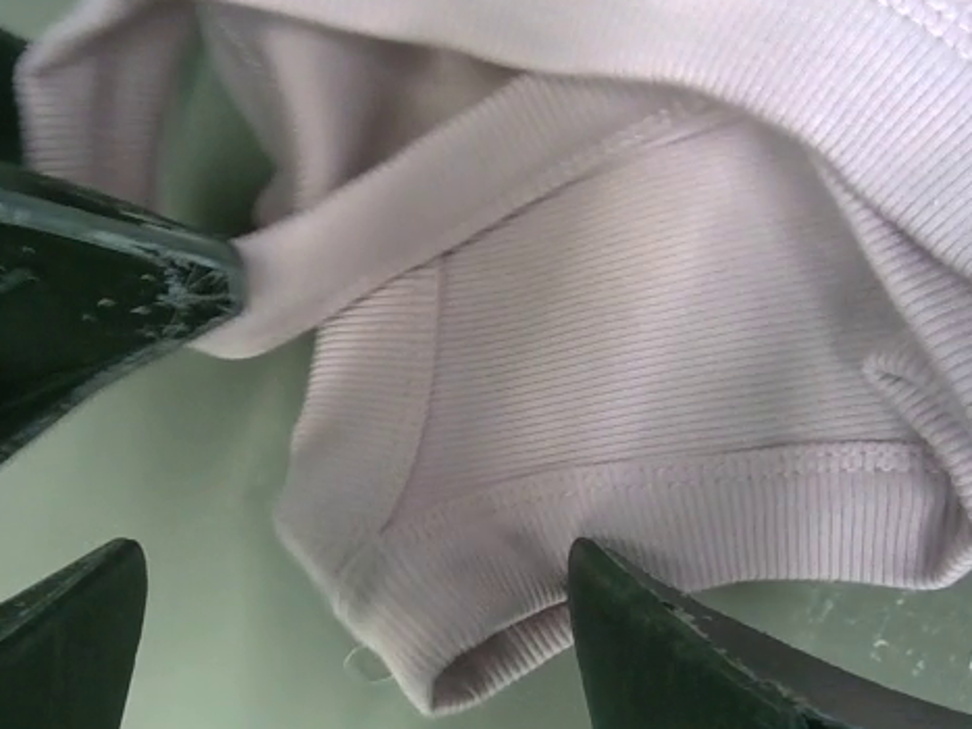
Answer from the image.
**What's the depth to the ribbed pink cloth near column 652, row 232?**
The ribbed pink cloth near column 652, row 232 is at a depth of 14 centimetres.

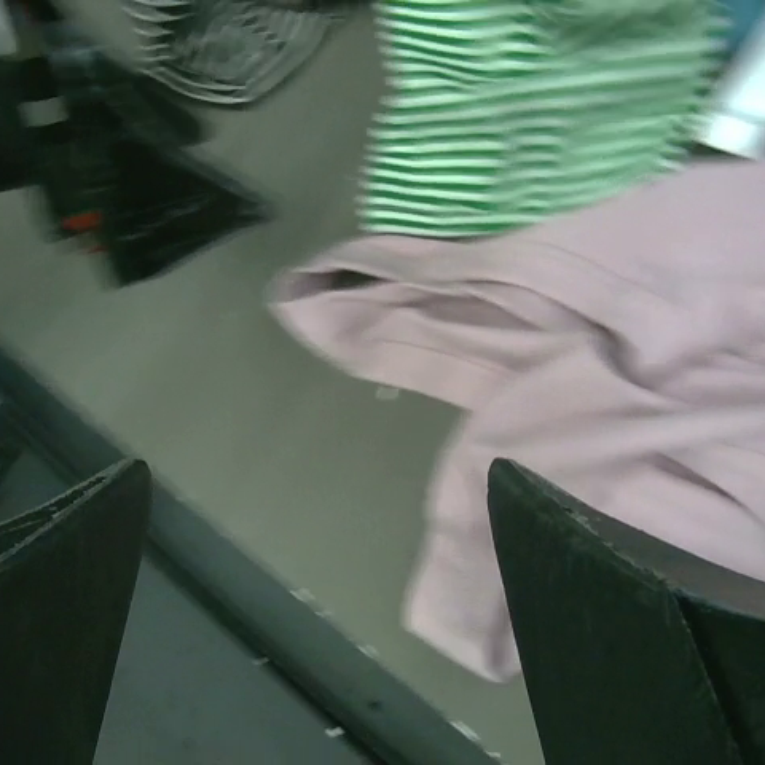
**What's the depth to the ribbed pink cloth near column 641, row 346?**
The ribbed pink cloth near column 641, row 346 is at a depth of 27 centimetres.

